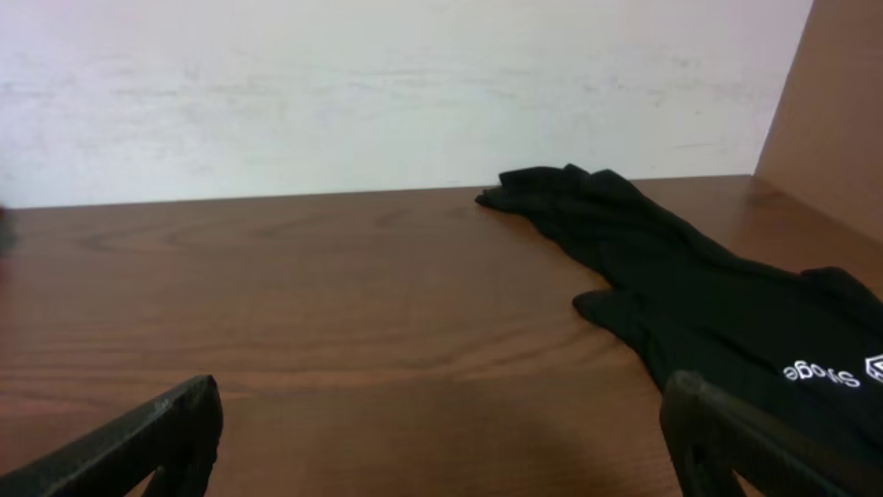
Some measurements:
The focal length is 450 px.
Moving straight along its axis, the tool tip reaches the level of the small white logo located at (x=875, y=361) after 19.3 cm.
The off-center distance of the small white logo located at (x=875, y=361) from the gripper centerline is 32.1 cm to the right.
